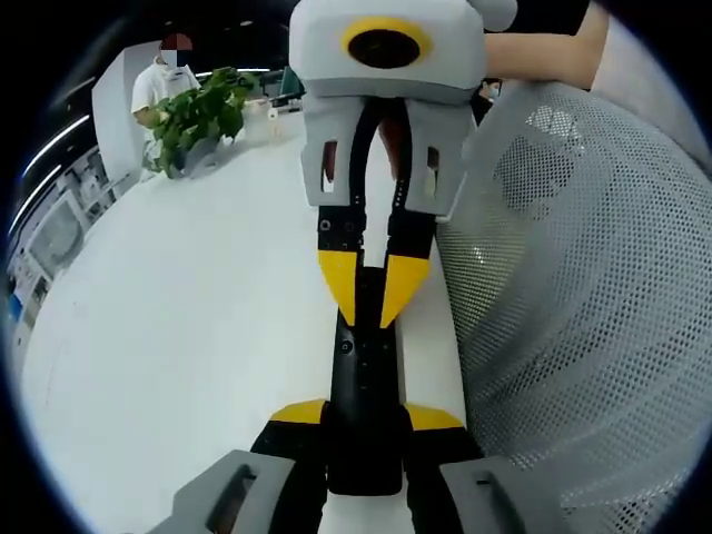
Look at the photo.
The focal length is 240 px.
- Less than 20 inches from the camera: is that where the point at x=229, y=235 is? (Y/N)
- Y
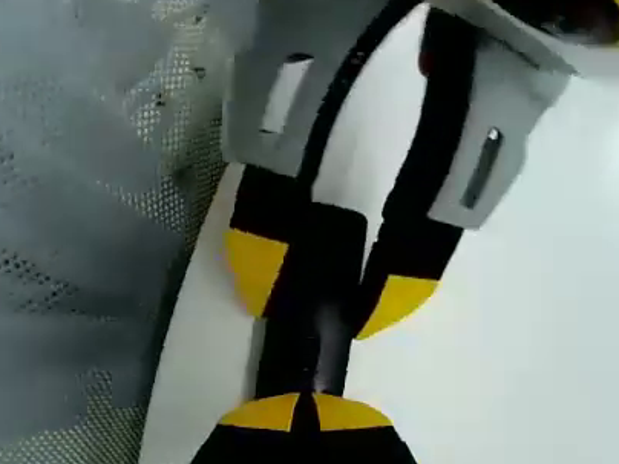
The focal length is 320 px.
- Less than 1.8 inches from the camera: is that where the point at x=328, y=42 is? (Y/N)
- N
